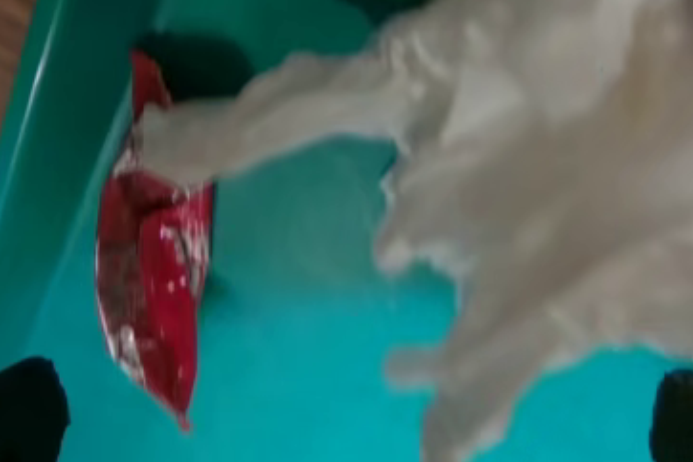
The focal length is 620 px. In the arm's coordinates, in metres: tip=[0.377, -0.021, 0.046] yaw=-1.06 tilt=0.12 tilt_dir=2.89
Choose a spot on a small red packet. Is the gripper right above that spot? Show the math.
Small red packet: at (156, 215)
Where the gripper would land: (374, 210)
Offset right in the image ≈ -0.047 m
Offset up in the image ≈ -0.001 m
Image right, in the arm's axes = (cos(yaw), sin(yaw)) = (cos(-1.06), sin(-1.06)) = (0.489, -0.872)
Image up, in the arm's axes = (-sin(yaw), cos(yaw)) = (0.872, 0.489)
Move = offset right * image right + offset up * image up = -0.047 * (0.489, -0.872) + (-0.001) * (0.872, 0.489) = (-0.024, 0.040) m
Target = tip + move = (0.377, -0.021) + (-0.024, 0.040) = (0.353, 0.019) m
Distance to move = sqrt((-0.024)^2 + 0.040^2) = 0.047 m
Lined up (within 0.02 m)? 0.047 >= 0.02, so no
